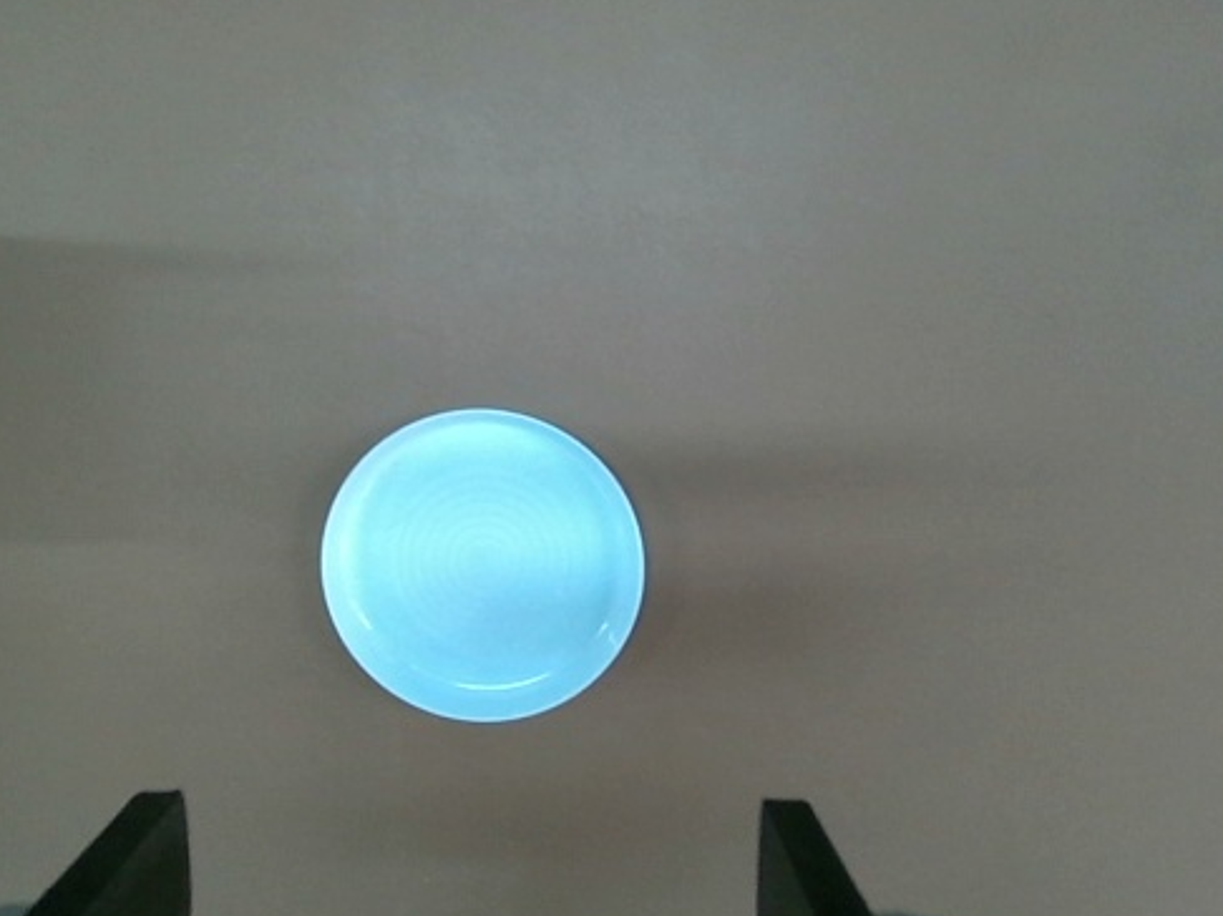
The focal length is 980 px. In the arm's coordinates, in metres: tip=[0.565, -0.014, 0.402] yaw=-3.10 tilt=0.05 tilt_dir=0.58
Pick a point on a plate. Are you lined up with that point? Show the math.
Plate: at (481, 539)
Going straight down, the gripper lands at: (551, 475)
Offset right in the image ≈ -0.042 m
Offset up in the image ≈ -0.038 m
Image right, in the arm's axes = (cos(yaw), sin(yaw)) = (cos(-3.10), sin(-3.10)) = (-0.999, -0.042)
Image up, in the arm's axes = (-sin(yaw), cos(yaw)) = (0.042, -0.999)
Move = offset right × image right + offset up × image up = -0.042 × (-0.999, -0.042) + (-0.038) × (0.042, -0.999) = (0.040, 0.040) m
New position = tip + move = (0.565, -0.014) + (0.040, 0.040) = (0.605, 0.026) m
Length of the move = √(0.040² + 0.040²) = 0.057 m
Lined up (within 0.02 m)? 0.057 ≥ 0.02, so no
